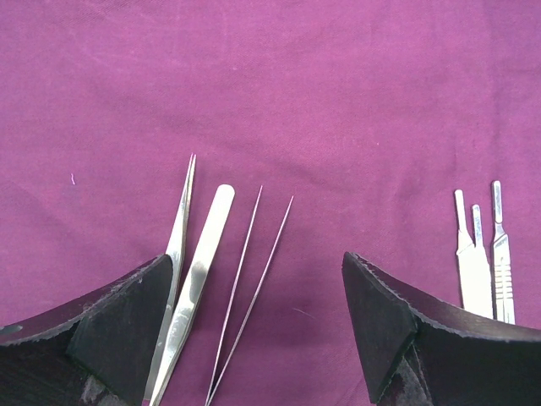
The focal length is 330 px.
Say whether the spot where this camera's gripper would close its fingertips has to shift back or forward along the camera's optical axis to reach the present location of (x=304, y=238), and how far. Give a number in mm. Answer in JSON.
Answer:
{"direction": "forward", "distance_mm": 28}

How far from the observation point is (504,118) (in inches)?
7.08

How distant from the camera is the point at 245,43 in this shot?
0.176 m

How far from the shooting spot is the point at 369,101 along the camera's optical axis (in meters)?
0.178

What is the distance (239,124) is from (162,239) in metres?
0.073

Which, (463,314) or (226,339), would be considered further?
(226,339)

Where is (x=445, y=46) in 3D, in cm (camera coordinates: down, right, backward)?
(-8.8, 9.4, -17.9)

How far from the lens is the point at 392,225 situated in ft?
0.583

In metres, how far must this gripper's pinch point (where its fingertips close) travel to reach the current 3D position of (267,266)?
0.027

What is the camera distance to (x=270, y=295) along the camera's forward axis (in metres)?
0.176

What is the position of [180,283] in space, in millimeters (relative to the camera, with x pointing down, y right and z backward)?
(41, -50, -172)

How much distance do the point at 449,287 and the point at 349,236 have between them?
0.062 m

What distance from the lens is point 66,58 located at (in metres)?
0.174

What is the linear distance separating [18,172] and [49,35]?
0.074 m

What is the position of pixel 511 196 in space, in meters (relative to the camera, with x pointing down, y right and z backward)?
(-0.005, 0.130, -0.180)

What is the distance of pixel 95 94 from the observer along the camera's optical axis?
6.85 inches

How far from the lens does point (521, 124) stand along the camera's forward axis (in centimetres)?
18.0

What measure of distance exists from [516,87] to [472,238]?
8.7 cm

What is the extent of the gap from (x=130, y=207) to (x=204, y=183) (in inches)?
1.63

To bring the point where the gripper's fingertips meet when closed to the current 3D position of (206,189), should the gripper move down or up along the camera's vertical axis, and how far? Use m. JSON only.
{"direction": "up", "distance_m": 0.033}

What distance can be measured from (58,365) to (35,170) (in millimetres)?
143

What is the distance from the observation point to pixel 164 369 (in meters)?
0.169

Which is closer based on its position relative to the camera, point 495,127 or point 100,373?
point 100,373

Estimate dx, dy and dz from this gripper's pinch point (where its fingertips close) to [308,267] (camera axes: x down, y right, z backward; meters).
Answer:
(0.009, 0.025, -0.028)

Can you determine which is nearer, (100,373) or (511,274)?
(100,373)
